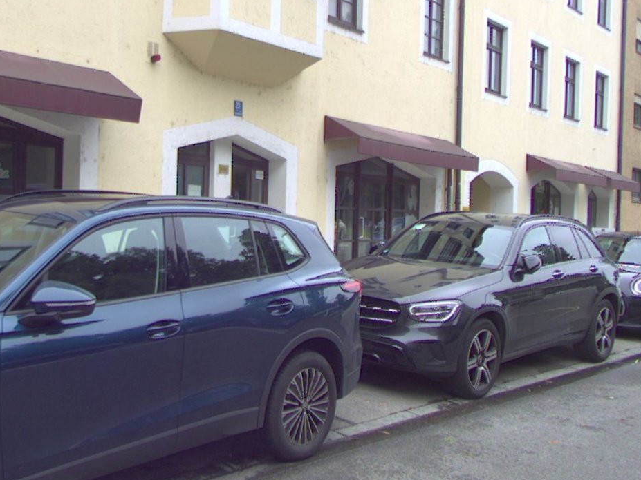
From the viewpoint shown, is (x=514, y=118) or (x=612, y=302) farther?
(x=514, y=118)

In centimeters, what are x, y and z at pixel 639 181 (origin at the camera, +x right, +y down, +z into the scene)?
(1062, -196, 2627)

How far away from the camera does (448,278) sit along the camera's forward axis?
658 centimetres

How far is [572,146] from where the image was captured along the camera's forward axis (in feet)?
77.5

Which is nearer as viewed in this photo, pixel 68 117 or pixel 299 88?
pixel 68 117

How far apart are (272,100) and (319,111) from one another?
1307mm

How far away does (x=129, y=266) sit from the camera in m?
4.16

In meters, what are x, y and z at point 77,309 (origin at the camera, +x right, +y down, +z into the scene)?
(-1.58, 0.44, 4.29)

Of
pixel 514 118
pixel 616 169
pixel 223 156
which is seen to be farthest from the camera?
pixel 616 169

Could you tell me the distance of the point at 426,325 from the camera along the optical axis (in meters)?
6.20

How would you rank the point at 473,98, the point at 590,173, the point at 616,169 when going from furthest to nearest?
the point at 616,169
the point at 590,173
the point at 473,98

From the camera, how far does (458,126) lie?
1761 cm

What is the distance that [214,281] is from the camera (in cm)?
401

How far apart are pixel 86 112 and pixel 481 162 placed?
12.6 metres

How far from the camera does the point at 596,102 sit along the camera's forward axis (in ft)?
82.9

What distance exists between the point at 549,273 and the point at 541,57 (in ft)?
53.8

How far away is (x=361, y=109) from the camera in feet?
47.5

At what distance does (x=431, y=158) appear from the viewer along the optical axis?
15.1 m

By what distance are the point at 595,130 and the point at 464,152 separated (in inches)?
428

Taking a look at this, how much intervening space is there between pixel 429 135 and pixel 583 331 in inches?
339

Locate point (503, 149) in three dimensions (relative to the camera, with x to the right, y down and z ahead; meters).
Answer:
(4.73, -2.34, 19.79)

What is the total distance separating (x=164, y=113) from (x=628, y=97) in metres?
21.9

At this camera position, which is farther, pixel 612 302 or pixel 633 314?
pixel 633 314
